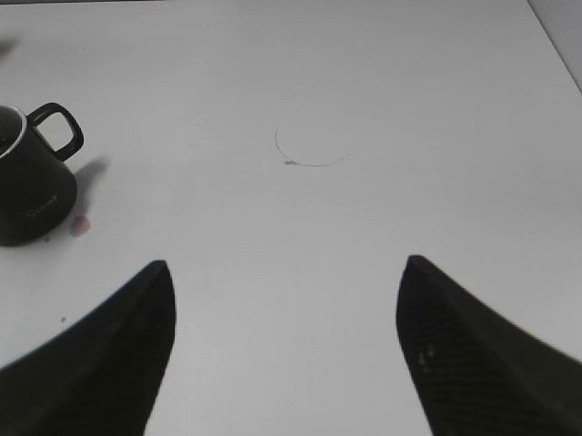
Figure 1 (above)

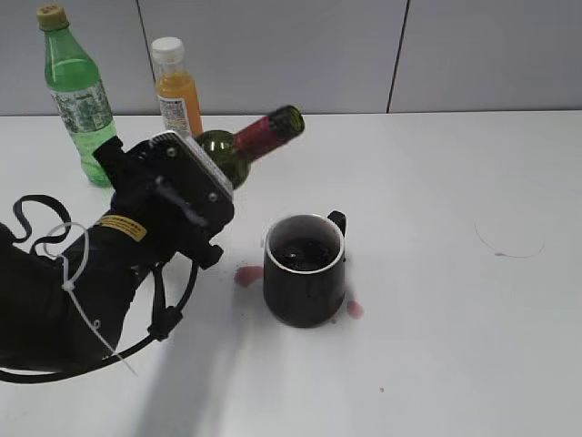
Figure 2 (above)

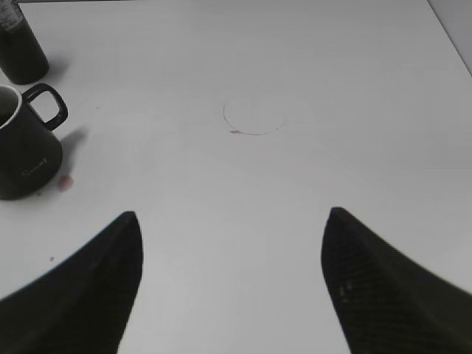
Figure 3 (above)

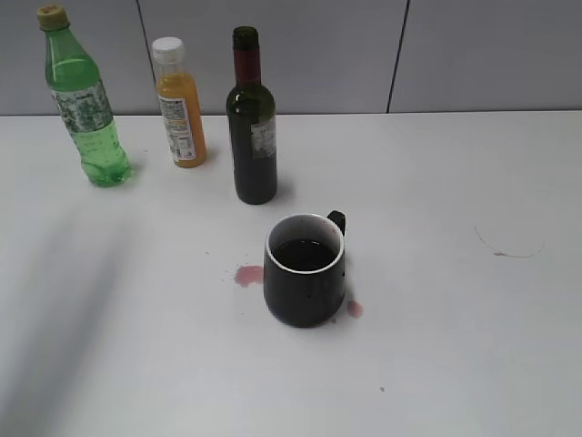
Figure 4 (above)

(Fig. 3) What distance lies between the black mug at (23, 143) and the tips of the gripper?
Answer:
12.0 inches
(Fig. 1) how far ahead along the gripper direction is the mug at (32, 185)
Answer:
9.1 inches
